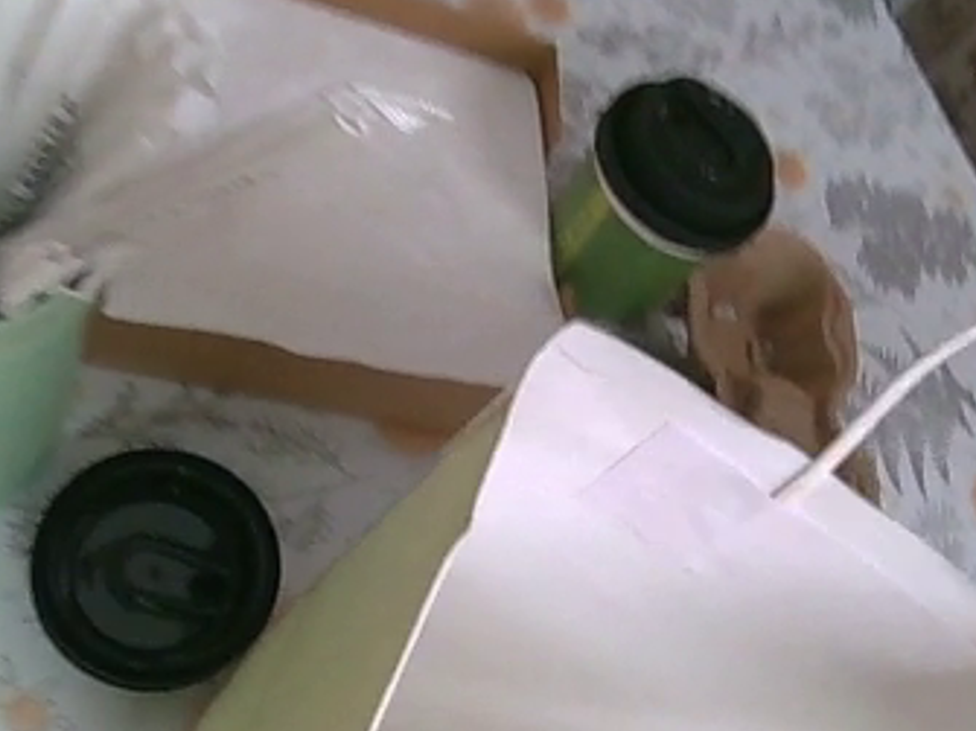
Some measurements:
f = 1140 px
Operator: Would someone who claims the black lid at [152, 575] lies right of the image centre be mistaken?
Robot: Yes.
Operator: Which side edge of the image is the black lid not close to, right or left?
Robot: Right.
